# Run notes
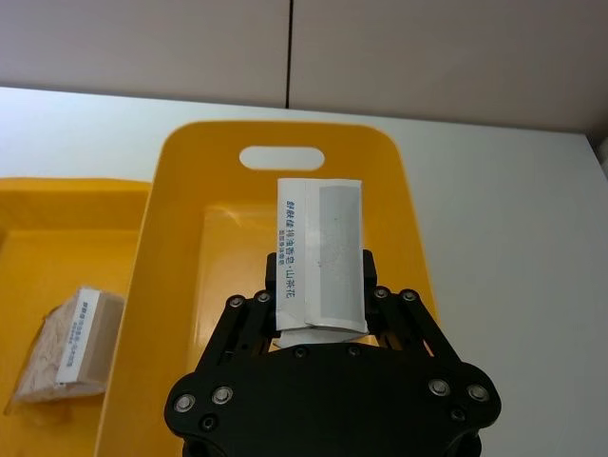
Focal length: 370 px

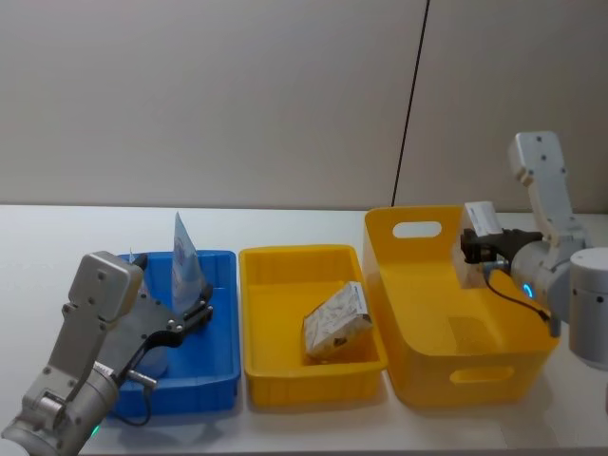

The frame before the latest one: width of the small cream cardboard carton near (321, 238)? Approximately 1.4 in.
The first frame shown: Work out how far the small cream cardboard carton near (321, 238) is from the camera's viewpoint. Roughly 6.0 in.
